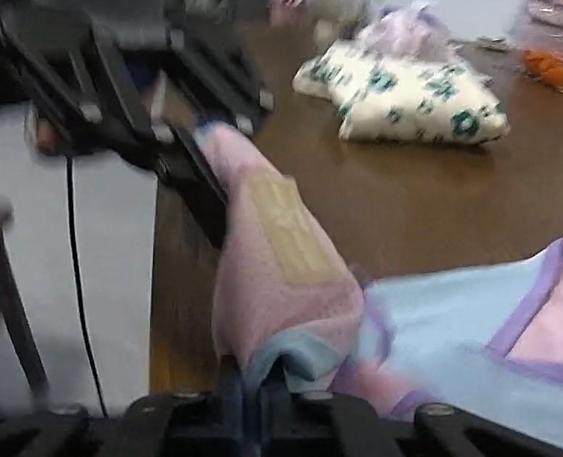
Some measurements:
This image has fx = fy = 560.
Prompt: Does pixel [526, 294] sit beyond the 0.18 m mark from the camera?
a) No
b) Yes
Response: b) Yes

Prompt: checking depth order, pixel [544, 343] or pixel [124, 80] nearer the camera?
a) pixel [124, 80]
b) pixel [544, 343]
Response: a) pixel [124, 80]

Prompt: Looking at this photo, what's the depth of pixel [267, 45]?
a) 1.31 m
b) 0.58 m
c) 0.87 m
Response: c) 0.87 m

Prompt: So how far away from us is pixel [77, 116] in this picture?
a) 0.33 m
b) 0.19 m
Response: b) 0.19 m

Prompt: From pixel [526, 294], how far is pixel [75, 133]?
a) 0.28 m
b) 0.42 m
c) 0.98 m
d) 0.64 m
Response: a) 0.28 m

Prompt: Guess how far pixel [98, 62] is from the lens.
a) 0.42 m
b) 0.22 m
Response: b) 0.22 m

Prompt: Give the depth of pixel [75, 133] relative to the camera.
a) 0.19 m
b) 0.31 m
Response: a) 0.19 m

